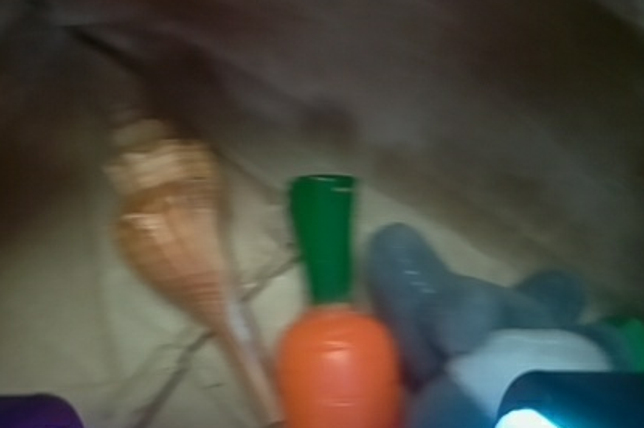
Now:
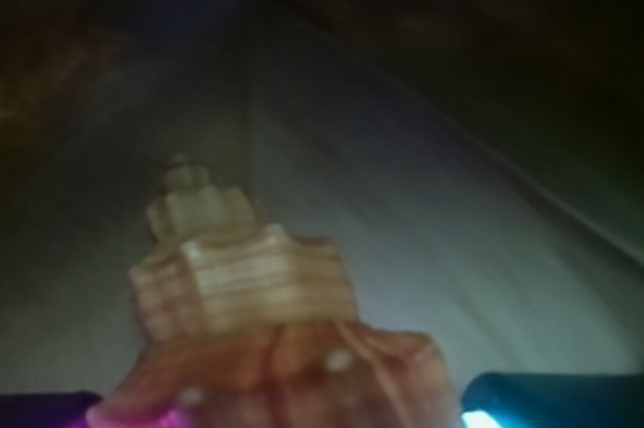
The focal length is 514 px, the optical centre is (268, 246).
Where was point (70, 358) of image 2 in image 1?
[7, 253]
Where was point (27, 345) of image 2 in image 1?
out of view
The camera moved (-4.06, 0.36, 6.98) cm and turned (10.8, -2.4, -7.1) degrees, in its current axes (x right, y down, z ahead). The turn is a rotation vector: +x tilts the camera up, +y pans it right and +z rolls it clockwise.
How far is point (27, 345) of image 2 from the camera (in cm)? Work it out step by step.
In image 1: out of view, so can't triangulate
Estimated depth ~ 7.6 cm
